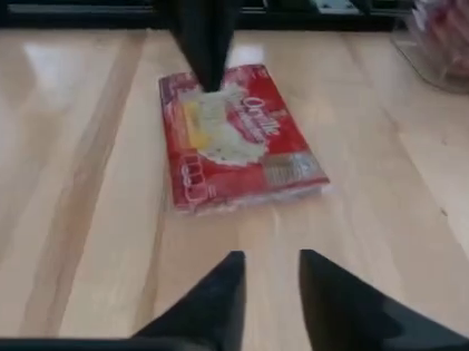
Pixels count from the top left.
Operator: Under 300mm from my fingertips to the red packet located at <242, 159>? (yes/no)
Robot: Yes
